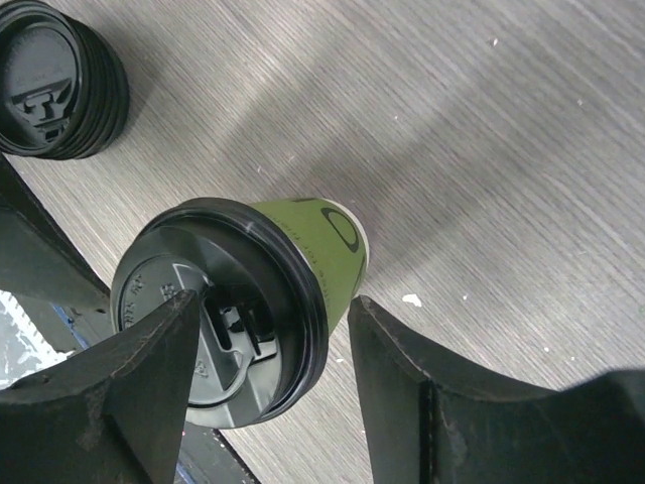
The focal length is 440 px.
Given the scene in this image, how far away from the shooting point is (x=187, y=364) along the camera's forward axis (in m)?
0.12

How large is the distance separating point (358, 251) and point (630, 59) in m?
0.14

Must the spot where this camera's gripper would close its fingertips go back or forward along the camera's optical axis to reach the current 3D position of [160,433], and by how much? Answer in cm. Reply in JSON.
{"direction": "back", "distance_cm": 5.1}

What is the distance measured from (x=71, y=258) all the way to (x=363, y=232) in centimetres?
14.7

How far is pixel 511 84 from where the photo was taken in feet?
0.67

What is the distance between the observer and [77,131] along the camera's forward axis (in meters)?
0.25

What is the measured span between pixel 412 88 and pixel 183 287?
0.15 m

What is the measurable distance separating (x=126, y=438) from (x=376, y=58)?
204 millimetres

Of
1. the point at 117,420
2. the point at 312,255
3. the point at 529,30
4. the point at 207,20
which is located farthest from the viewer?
the point at 207,20

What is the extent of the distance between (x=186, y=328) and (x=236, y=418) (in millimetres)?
44

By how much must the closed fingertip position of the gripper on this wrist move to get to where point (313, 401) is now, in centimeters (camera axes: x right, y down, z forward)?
(1.1, 8.6, 14.0)

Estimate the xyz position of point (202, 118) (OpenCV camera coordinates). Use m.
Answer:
(-0.076, -0.078, 0.269)

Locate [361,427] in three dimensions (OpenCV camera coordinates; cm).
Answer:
(2.4, 11.7, 27.8)

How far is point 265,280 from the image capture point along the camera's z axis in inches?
5.30

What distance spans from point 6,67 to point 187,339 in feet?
0.84

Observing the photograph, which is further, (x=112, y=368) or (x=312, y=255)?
(x=312, y=255)

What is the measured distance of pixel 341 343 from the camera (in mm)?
270

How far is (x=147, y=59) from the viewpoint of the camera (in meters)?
0.27

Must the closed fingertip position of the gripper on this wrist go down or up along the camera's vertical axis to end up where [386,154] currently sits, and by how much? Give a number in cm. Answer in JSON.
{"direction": "up", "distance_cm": 6.5}

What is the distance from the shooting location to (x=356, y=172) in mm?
240

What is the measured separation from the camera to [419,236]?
9.26 inches

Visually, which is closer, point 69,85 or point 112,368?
point 112,368

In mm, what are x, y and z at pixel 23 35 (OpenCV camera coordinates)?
(-187, -129, 256)

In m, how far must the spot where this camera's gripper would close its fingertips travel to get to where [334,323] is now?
0.03

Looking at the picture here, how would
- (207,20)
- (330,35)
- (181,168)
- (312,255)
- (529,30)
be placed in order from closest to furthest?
(312,255), (529,30), (330,35), (207,20), (181,168)

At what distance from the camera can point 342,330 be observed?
0.876ft

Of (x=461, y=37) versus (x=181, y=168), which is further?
(x=181, y=168)
